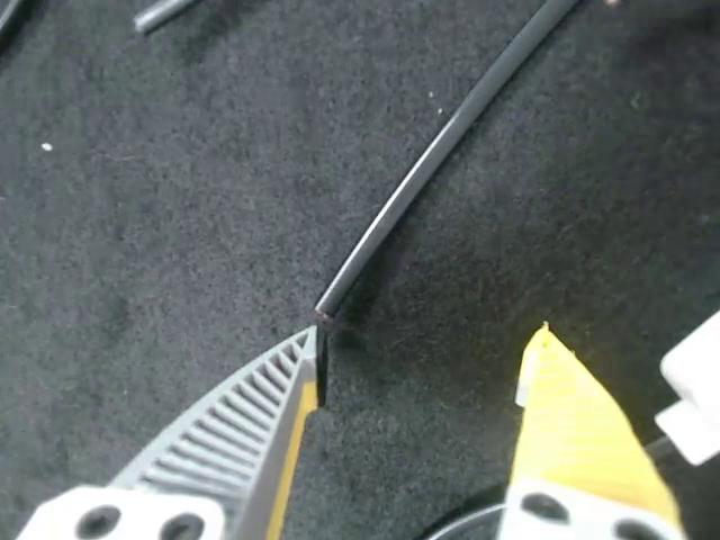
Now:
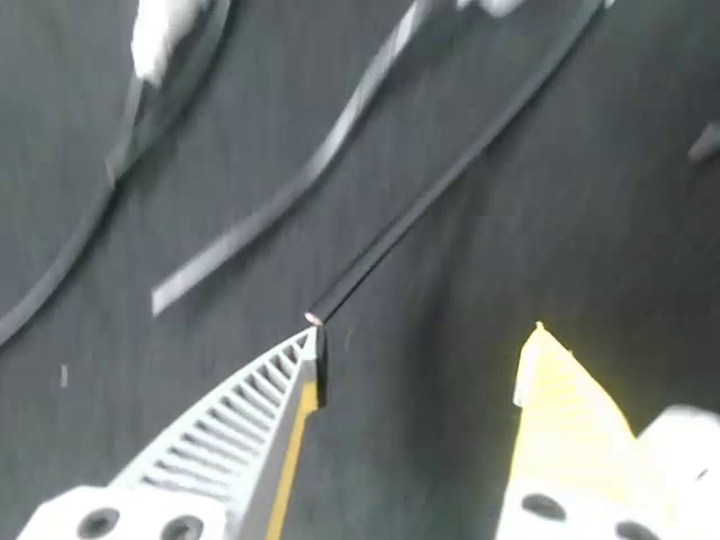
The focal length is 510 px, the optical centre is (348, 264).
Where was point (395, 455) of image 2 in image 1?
[499, 259]
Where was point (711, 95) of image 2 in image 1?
out of view
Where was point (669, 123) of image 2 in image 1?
out of view
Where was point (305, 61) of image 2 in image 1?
out of view
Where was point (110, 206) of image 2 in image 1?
out of view
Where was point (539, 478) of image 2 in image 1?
on the gripper
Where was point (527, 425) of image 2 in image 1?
on the gripper
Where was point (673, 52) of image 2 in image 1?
out of view
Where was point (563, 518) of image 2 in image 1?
on the gripper
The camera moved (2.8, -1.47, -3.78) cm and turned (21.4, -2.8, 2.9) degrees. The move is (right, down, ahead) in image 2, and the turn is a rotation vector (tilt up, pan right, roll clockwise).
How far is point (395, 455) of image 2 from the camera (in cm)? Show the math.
In image 1: (499, 259)
Lens distortion: small
Without the rotation = (499, 259) rotated by (-21.4, 2.8, -2.9) degrees = (543, 450)
Shift in x = 543 - 395 = 148 px
Pixels from centre = 543 - 348 = 195 px
Depth = (focal length · move right - pixels from centre · move ahead) / shift = (510 · 2.8 - 195 · (-3.78)) / 148 = (1428 - (-737.1)) / 148 = 2165.1 / 148 = 14.6 cm
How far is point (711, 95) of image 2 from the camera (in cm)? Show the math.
In image 1: out of view, so can't triangulate
Estimated depth ≈ 14.4 cm
